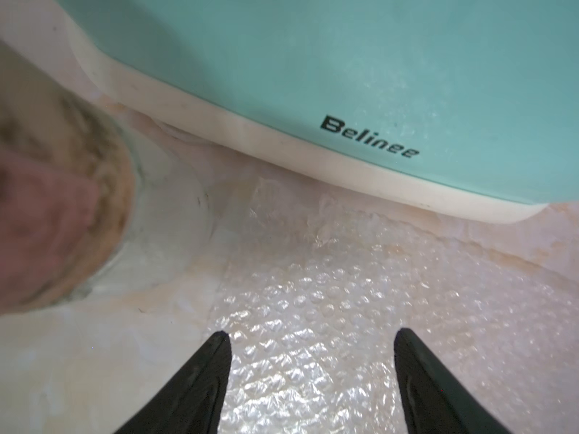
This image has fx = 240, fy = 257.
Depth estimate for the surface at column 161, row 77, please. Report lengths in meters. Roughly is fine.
0.10m
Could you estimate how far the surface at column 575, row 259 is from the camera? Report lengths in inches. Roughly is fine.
7in
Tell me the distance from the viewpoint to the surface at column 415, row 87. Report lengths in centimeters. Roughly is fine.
6cm
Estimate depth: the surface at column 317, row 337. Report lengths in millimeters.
142mm
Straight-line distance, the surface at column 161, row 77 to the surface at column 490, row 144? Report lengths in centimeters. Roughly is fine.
12cm
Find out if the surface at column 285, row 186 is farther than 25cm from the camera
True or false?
false
